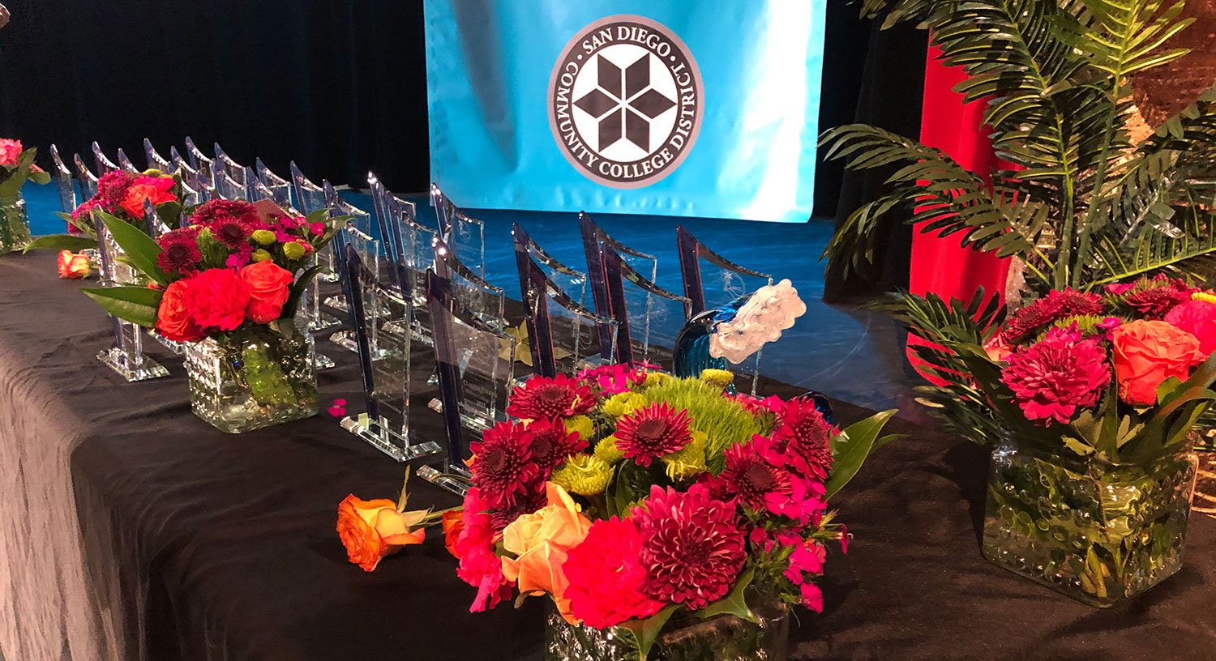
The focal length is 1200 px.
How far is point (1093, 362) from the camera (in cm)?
94.1
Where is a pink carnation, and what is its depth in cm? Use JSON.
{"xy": [1057, 376], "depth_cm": 94.0}
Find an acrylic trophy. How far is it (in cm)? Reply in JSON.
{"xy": [467, 378], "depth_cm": 122.5}
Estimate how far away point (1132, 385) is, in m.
0.954
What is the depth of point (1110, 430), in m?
0.963
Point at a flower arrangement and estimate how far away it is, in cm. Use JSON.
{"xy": [230, 305], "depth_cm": 126.6}
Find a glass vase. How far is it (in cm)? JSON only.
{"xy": [1087, 519], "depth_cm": 99.5}
